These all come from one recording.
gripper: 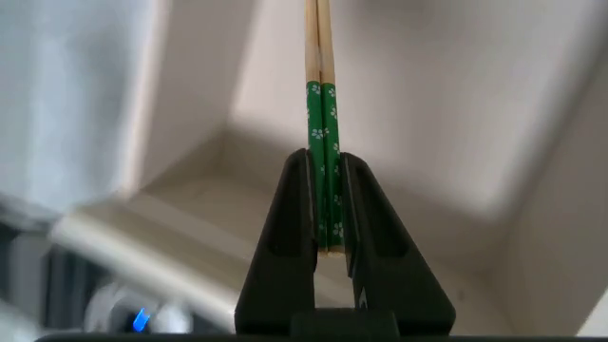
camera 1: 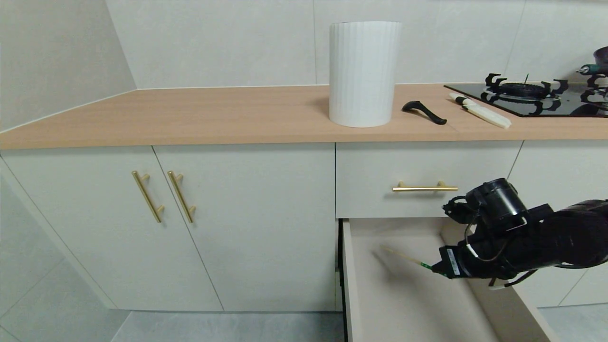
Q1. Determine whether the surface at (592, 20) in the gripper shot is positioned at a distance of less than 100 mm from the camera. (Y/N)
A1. N

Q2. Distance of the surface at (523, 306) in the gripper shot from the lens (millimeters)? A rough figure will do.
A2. The surface at (523, 306) in the gripper shot appears at a camera distance of 244 mm.

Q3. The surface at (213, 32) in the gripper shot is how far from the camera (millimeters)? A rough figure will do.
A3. From the lens, the surface at (213, 32) in the gripper shot is about 277 mm away.

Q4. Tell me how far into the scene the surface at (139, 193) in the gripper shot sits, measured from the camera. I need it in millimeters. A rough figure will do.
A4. The depth at the surface at (139, 193) in the gripper shot is 265 mm.

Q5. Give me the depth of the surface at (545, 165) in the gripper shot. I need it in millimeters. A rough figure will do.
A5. The surface at (545, 165) in the gripper shot is at a depth of 273 mm.

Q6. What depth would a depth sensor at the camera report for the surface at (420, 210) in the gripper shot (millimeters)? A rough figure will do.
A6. The distance from the camera to the surface at (420, 210) in the gripper shot is 327 mm.

